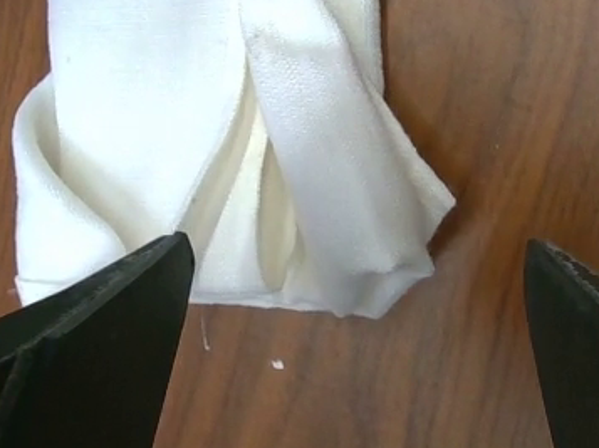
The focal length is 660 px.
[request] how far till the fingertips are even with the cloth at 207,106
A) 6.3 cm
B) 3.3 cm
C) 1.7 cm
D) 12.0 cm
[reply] A)
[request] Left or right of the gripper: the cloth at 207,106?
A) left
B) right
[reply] A)
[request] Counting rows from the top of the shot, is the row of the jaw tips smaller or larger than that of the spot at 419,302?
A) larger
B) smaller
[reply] B)
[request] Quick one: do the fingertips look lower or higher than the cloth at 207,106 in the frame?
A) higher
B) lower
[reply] B)
